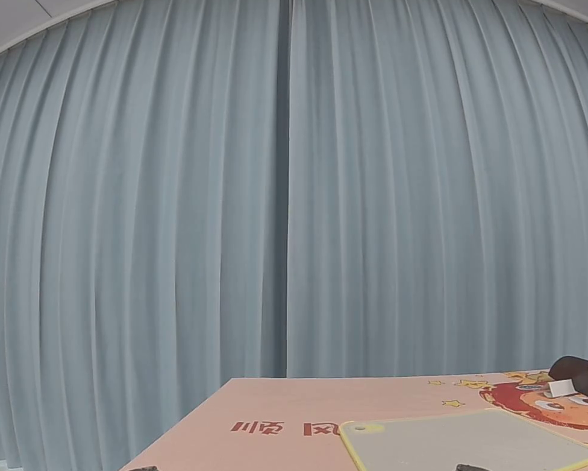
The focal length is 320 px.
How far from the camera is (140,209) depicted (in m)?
1.33

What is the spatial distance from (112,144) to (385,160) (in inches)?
49.63

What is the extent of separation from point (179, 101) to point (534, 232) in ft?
5.60

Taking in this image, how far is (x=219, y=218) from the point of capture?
4.143 ft

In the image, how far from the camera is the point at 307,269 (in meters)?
1.21

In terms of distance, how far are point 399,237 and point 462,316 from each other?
0.41 meters

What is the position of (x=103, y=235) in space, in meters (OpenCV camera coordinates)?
(-0.866, -0.034, 1.320)

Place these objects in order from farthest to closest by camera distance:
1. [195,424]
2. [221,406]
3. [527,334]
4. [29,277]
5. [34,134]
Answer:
1. [34,134]
2. [29,277]
3. [527,334]
4. [221,406]
5. [195,424]

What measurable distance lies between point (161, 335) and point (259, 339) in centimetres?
44.5

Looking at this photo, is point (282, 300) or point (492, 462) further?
point (282, 300)

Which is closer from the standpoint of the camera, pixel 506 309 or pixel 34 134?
pixel 506 309

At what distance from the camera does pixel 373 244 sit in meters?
1.23

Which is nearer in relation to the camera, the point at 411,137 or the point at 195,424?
the point at 195,424

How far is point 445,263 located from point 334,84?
0.91 meters

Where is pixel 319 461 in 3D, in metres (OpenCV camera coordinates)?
(0.025, 0.220, 0.255)

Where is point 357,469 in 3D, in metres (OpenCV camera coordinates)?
(0.061, 0.215, 0.235)

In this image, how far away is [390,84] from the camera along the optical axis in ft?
4.62

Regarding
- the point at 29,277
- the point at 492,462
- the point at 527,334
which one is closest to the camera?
the point at 492,462

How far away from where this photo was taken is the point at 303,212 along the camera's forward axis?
125.8cm

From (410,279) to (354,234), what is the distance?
0.28 metres

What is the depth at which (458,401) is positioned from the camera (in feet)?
1.42

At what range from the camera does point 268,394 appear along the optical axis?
51.7cm

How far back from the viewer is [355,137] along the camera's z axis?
1346mm
